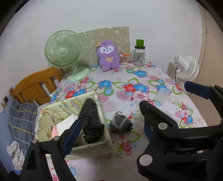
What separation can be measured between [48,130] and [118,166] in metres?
0.231

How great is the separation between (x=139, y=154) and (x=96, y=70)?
0.539 m

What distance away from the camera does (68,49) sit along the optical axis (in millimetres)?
334

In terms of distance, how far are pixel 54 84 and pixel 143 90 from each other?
2.392 ft

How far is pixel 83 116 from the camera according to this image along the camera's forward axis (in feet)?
0.535

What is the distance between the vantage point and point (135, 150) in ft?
0.645

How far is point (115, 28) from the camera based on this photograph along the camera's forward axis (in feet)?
1.508

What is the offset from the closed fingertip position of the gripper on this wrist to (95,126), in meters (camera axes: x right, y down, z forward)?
(-0.030, 0.018, 0.015)

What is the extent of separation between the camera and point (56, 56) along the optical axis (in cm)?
32.8

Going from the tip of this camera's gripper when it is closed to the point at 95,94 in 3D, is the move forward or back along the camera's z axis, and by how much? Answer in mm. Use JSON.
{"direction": "forward", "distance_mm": 101}

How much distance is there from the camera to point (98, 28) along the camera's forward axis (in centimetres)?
44.8

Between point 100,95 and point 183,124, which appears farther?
point 100,95

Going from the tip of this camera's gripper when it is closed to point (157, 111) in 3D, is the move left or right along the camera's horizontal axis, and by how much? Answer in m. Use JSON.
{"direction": "right", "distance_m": 0.039}

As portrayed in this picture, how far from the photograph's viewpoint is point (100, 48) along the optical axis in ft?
1.620

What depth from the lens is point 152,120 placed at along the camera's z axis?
63 mm

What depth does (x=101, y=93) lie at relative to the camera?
0.381m

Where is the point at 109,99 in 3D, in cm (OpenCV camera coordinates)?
(-1.2, 1.0, 34.4)

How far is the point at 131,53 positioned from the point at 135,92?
36.2cm

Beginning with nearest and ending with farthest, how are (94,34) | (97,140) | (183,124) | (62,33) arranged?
(97,140) → (183,124) → (62,33) → (94,34)

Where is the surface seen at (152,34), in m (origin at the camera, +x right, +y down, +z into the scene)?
(0.328, -0.512, 0.499)

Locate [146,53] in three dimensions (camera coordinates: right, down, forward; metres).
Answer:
(0.291, -0.367, 0.620)

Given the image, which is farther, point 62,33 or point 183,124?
point 62,33

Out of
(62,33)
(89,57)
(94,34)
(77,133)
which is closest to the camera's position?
(77,133)

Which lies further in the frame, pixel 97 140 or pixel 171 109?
pixel 171 109

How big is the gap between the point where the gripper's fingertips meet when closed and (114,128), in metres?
0.121

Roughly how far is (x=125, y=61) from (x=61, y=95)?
0.471 metres

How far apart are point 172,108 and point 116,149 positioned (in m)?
0.254
